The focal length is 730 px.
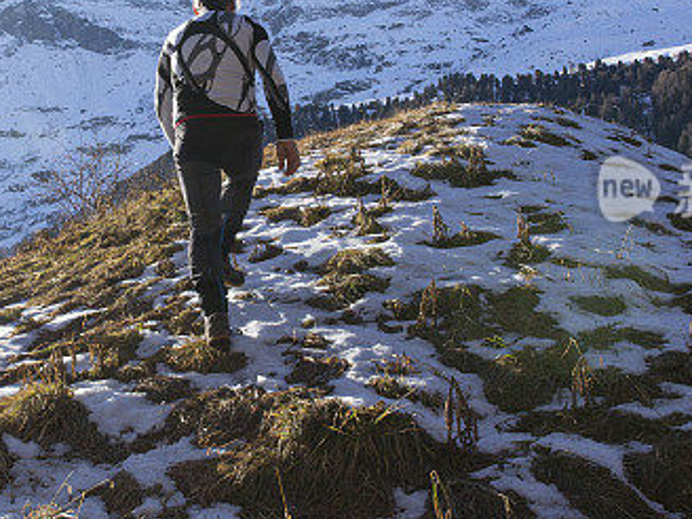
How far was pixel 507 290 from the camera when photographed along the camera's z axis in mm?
6190

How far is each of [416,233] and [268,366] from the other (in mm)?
2746

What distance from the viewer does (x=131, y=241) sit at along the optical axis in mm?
9035

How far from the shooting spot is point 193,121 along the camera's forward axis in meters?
5.63

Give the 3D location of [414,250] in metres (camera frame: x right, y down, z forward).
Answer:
(0.59, -0.11, 7.04)

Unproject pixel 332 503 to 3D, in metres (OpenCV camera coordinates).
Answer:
(-0.10, 1.24, 3.92)

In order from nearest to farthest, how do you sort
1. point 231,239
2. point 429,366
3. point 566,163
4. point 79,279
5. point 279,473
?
point 279,473 → point 429,366 → point 231,239 → point 79,279 → point 566,163

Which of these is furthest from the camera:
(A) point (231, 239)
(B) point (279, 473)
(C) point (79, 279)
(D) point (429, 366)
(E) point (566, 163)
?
(E) point (566, 163)

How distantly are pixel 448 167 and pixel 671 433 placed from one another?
528 centimetres

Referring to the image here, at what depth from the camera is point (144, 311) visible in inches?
259

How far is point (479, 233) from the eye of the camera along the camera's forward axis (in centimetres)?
748

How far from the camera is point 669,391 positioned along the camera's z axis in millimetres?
4978

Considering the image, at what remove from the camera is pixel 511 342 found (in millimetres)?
5498

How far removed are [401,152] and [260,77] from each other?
172 inches

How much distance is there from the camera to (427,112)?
41.8 ft

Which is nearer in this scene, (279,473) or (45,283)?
(279,473)

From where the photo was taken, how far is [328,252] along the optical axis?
720 centimetres

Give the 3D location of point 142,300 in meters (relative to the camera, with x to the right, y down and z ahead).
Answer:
(-1.98, 0.40, 6.83)

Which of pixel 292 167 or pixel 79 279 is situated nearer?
pixel 292 167

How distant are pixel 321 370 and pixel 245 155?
1.91 metres

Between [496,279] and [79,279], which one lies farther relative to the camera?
[79,279]

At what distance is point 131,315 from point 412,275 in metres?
2.55

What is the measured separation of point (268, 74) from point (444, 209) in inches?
116
